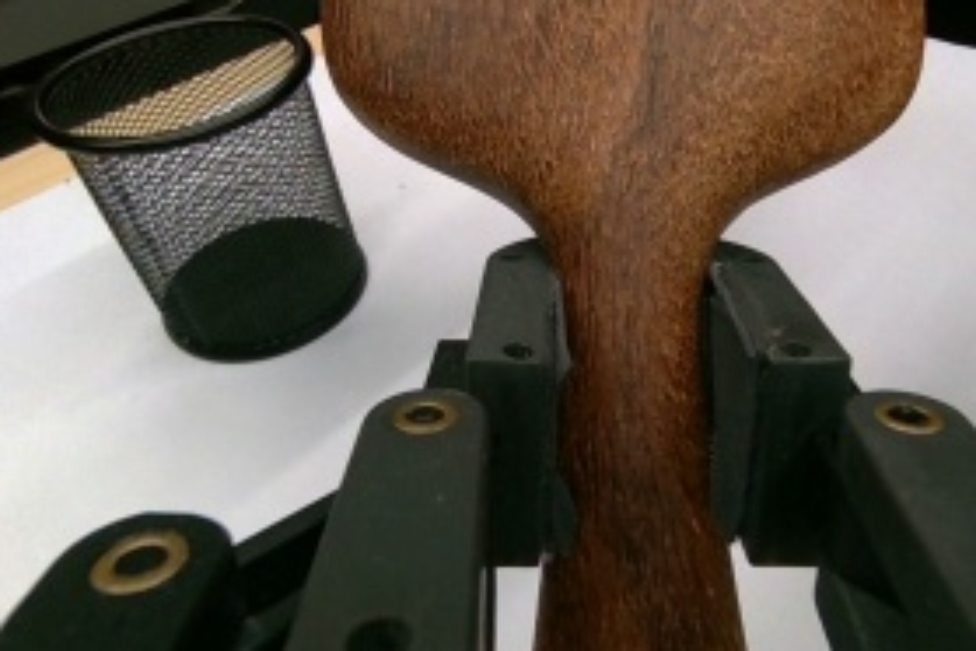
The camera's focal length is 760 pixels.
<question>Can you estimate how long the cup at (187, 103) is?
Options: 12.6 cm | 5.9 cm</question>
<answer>12.6 cm</answer>
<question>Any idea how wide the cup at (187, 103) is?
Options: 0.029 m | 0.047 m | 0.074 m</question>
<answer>0.074 m</answer>
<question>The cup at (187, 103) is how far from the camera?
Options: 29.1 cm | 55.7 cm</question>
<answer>29.1 cm</answer>
